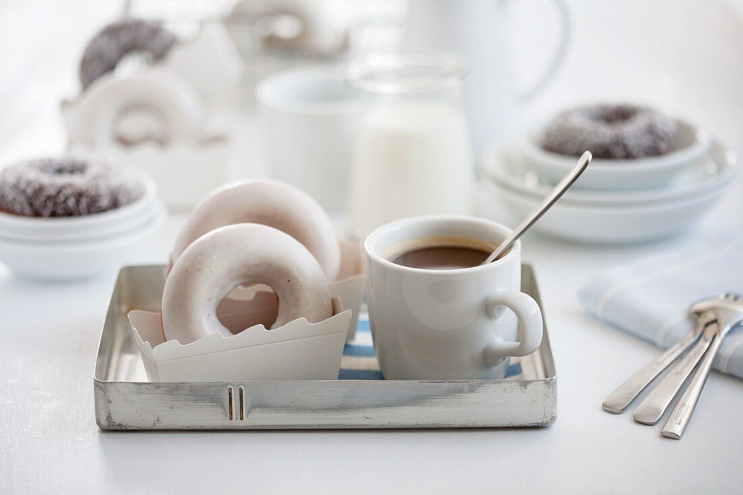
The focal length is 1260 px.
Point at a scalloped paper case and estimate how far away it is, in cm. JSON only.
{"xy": [246, 346], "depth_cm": 68.0}
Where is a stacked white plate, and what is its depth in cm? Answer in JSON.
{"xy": [614, 191], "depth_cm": 87.0}
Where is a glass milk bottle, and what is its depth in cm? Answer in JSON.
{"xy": [410, 140], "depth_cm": 85.5}
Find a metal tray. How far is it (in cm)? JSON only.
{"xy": [302, 398], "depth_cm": 67.0}
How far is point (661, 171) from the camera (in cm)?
85.9
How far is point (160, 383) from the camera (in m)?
0.665
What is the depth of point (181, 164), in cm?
95.0
